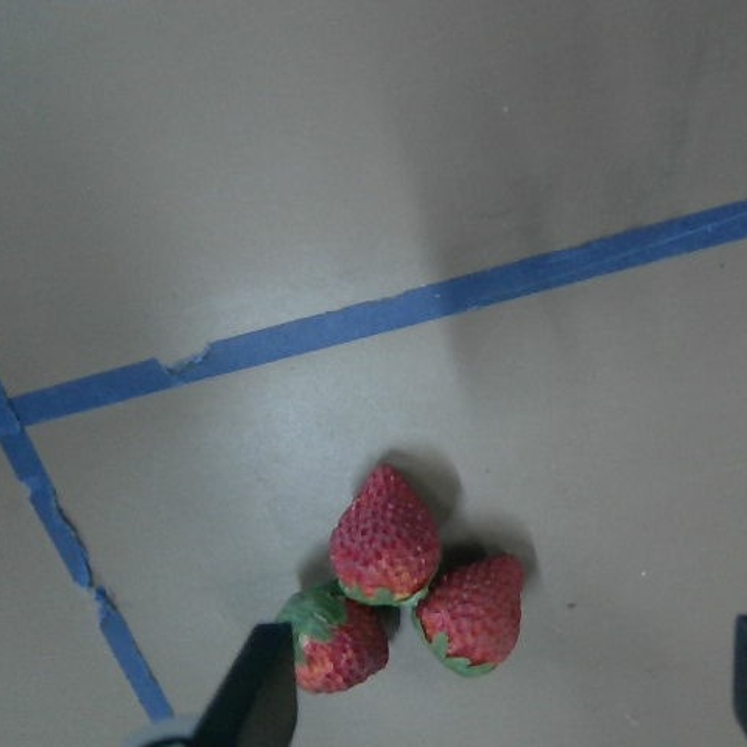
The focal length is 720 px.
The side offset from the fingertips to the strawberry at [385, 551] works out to 0.032m left.
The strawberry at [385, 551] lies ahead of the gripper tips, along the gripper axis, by 0.038m.
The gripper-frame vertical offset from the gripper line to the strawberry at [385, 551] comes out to 0.006m up.
